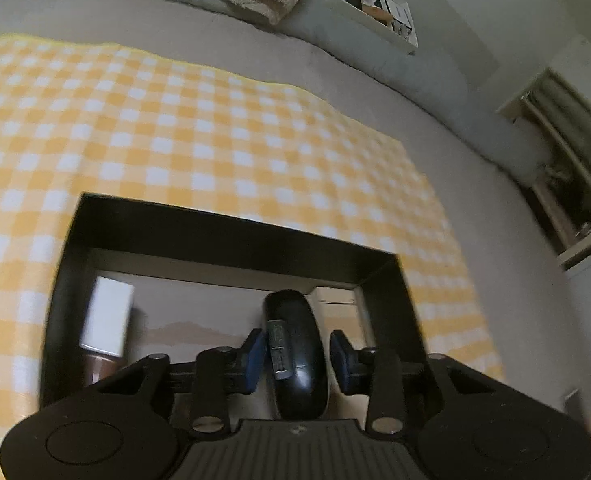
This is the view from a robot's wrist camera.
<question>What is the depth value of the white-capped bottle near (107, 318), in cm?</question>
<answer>12.3</answer>
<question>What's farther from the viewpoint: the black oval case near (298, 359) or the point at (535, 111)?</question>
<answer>point at (535, 111)</answer>
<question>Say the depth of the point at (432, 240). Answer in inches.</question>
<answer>16.0</answer>
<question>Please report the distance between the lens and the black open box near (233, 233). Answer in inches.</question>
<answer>6.4</answer>
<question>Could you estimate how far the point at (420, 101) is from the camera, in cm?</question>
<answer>83.9</answer>
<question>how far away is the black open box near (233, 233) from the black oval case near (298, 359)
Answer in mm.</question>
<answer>74</answer>
